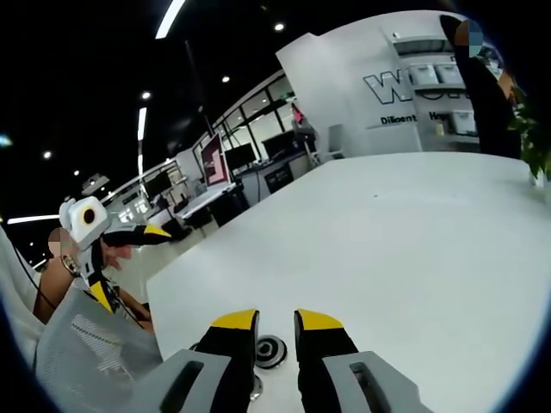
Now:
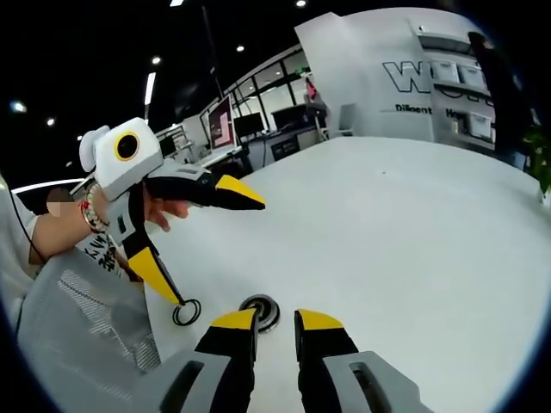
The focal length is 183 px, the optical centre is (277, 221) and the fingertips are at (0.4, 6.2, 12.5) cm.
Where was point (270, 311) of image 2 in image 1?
[278, 348]
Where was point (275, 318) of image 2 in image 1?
[283, 356]
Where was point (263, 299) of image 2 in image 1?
[270, 340]
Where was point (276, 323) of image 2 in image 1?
[284, 360]
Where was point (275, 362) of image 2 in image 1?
[282, 391]
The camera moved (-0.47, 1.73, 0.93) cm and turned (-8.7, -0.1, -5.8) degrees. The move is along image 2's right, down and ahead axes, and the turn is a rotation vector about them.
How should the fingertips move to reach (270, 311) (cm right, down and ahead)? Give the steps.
In image 1: (278, 348)
Lens distortion: too large to triangulate
Depth ≈ 16.6 cm
Right of the camera ≈ -0.6 cm
Down from the camera ≈ 8.9 cm
From the fingertips = (right, down, depth) - fingertips = (-0.6, 8.9, 16.6) - (0.4, 6.2, 12.5) = (-1.0, 2.7, 4.1) cm
If I closed now, would that point be between the fingertips? no
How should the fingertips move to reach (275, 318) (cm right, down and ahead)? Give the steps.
In image 1: (283, 356)
Lens distortion: too large to triangulate
Depth ≈ 16.2 cm
Right of the camera ≈ -0.2 cm
Down from the camera ≈ 9.6 cm
From the fingertips = (right, down, depth) - fingertips = (-0.2, 9.6, 16.2) - (0.4, 6.2, 12.5) = (-0.6, 3.4, 3.7) cm
If I closed now, would that point be between the fingertips? no
